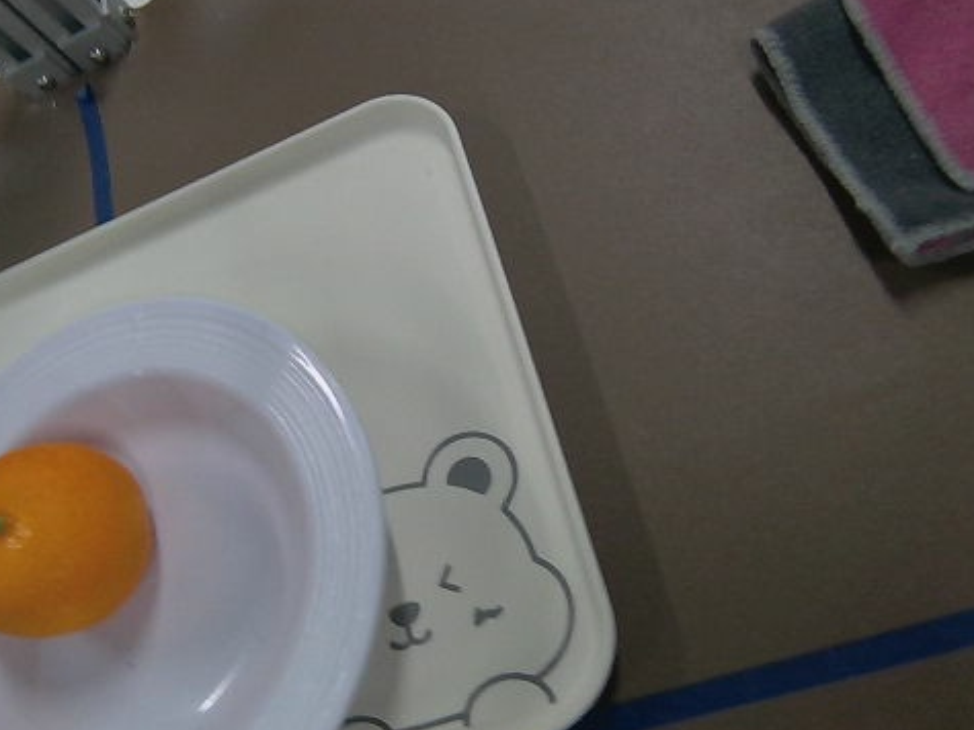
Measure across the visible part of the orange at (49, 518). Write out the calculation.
Real span ~ 7.2 cm
Edge pixels: (49, 443), (49, 634)
Span in pixels = 634 - 443 = 191 px
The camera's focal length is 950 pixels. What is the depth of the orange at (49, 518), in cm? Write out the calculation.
Distance from the camera = focal length * real span / span in pixels = 950 * 7.2 / 191 = 35.8 cm
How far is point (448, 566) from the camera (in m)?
0.337
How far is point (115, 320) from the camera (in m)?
0.389
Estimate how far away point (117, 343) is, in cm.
38.7
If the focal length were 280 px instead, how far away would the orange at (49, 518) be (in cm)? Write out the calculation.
Distance from the camera = focal length * real span / span in pixels = 280 * 7.2 / 191 = 10.6 cm
